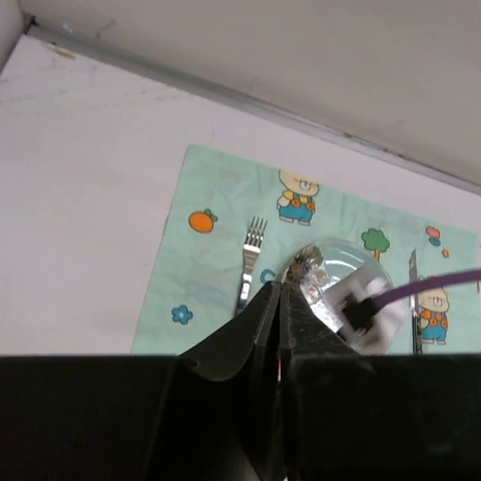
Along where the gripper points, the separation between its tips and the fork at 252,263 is 0.26 metres.
